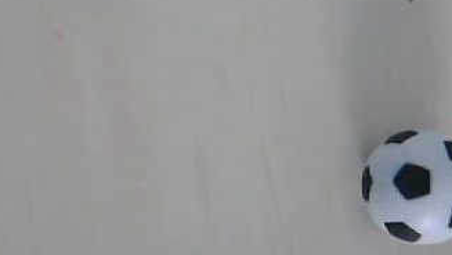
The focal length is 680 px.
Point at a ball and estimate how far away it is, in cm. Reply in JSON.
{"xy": [423, 186], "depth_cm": 19.7}
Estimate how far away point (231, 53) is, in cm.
22.6
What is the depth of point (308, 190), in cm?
22.8
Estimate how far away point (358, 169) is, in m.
0.230
